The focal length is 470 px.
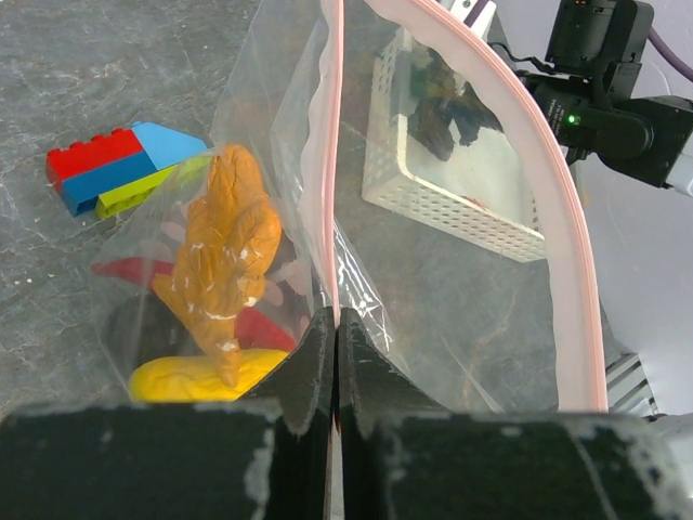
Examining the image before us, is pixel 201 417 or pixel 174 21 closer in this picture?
pixel 201 417

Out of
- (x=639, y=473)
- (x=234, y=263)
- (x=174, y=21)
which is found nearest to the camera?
(x=639, y=473)

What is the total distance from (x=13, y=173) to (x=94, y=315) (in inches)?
4.64

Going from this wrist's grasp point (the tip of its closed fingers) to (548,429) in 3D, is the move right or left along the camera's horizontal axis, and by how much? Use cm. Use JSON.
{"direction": "right", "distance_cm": 1.7}

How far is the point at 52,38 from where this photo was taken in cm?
37.2

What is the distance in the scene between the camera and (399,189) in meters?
0.47

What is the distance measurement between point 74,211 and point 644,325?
76.6 cm

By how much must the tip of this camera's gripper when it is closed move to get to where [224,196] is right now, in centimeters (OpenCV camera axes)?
(-6.1, -5.2, 9.7)

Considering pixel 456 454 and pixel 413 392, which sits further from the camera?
pixel 413 392

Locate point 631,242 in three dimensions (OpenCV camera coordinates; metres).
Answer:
(0.429, -0.027, 0.701)

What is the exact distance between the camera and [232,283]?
0.808 feet

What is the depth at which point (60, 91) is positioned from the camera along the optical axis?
1.199 ft

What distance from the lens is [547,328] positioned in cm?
62.6

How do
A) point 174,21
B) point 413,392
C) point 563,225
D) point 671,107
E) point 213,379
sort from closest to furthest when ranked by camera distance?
point 413,392, point 563,225, point 213,379, point 671,107, point 174,21

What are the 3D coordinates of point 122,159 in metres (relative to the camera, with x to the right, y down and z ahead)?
(-0.167, -0.075, 0.347)

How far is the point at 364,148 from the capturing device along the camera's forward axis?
524 millimetres

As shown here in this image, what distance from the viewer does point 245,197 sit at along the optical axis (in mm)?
240

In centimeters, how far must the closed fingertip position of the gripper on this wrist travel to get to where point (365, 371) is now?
5.6

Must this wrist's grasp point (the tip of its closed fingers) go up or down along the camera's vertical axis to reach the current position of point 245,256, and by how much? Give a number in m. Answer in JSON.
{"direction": "up", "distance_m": 0.021}

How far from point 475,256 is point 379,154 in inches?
7.50

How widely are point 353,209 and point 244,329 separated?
10.14 inches

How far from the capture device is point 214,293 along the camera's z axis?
256 mm

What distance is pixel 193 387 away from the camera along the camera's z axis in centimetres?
27.0

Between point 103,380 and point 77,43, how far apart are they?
0.27 m

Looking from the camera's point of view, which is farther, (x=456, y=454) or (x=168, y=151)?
(x=168, y=151)

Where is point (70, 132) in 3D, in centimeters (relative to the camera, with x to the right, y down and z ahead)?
(-21.5, -9.9, 36.2)

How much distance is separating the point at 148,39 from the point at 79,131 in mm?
113
